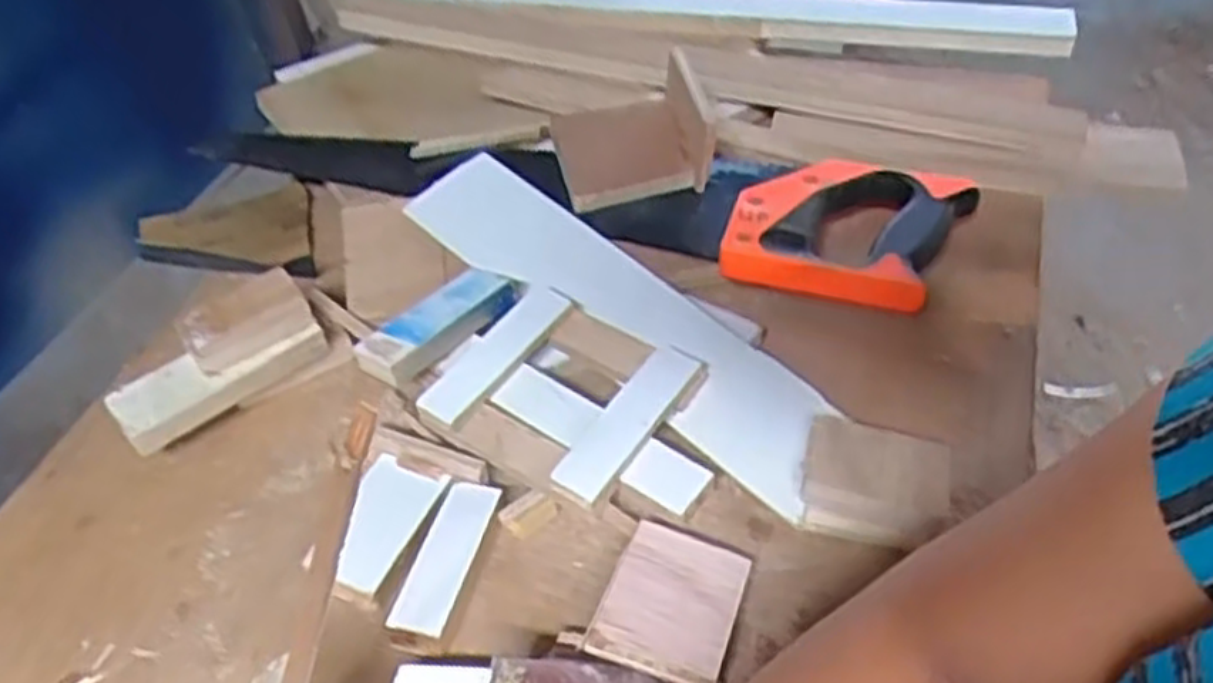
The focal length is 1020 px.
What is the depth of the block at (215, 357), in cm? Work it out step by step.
Edge pixels: (109, 413), (307, 300)
True size ≈ 13.1 cm
Apparent size = √((307 − 109)² + (413 − 300)²) = 228 px
Distance = focal length × true size / apparent size = 1020 × 13.1 / 228 = 58.6 cm
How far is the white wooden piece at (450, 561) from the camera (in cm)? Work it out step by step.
Edge pixels: (479, 484), (411, 635)
True size ≈ 8.3 cm
Apparent size = √((479 − 411)² + (635 − 484)²) = 166 px
Distance = focal length × true size / apparent size = 1020 × 8.3 / 166 = 51.0 cm
